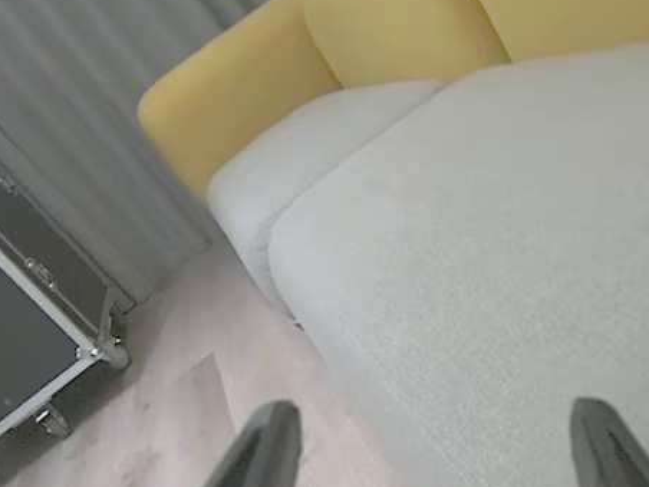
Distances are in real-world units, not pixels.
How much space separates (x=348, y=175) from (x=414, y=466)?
69.0cm

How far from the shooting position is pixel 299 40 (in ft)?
8.088

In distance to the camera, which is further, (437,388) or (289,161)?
(289,161)

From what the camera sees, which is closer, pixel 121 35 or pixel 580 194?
pixel 580 194

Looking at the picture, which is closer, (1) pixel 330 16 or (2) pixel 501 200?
(2) pixel 501 200

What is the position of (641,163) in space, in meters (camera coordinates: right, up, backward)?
(0.257, 0.067, -0.558)

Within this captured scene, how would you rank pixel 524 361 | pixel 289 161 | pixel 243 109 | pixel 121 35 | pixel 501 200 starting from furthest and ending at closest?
pixel 121 35 → pixel 243 109 → pixel 289 161 → pixel 501 200 → pixel 524 361

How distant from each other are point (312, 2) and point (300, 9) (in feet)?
0.615

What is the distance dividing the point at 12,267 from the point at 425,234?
1.733 m

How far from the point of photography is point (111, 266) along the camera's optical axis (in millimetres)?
3308

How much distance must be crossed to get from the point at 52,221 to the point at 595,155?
2764 millimetres

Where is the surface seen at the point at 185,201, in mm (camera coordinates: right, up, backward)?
(-602, 171, -3345)

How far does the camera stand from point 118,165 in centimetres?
327.0

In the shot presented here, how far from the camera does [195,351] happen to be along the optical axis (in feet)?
7.090

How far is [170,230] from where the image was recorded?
3344mm

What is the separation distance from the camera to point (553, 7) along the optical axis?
1.143m

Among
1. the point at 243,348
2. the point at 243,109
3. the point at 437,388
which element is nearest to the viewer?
the point at 437,388

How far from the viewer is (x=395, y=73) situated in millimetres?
1922

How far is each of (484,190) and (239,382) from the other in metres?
1.167

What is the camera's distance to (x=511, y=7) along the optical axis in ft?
4.148

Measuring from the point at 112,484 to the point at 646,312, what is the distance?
61.85 inches

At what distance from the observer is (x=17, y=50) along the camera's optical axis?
10.314ft

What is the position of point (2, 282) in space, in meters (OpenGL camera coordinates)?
(-0.906, -0.121, -2.152)
